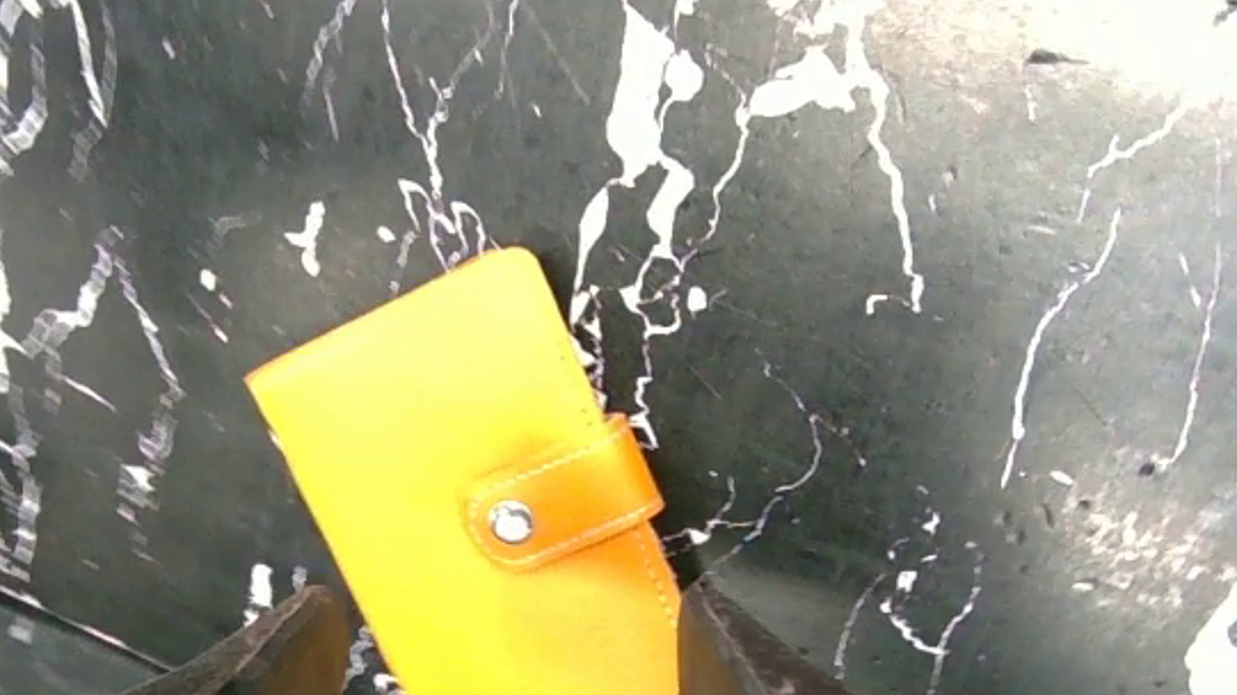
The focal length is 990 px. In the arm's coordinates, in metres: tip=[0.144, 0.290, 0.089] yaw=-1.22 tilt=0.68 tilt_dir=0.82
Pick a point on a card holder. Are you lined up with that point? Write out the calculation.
Card holder: pixel (476, 488)
Spot straight below the gripper: (613, 501)
Error right in the picture ≈ -0.031 m
Error up in the picture ≈ 0.001 m
Picture right, in the arm's axes = (cos(yaw), sin(yaw)) = (cos(-1.22), sin(-1.22)) = (0.344, -0.939)
Picture up, in the arm's axes = (-sin(yaw), cos(yaw)) = (0.939, 0.344)
Move = error right · picture right + error up · picture up = -0.031 · (0.344, -0.939) + 0.001 · (0.939, 0.344) = (-0.010, 0.029) m
Goal = tip + move = (0.144, 0.290) + (-0.010, 0.029) = (0.134, 0.319) m
Length of the move = √((-0.010)² + 0.029²) = 0.031 m
Lined up (within 0.02 m)? 0.031 ≥ 0.02, so no
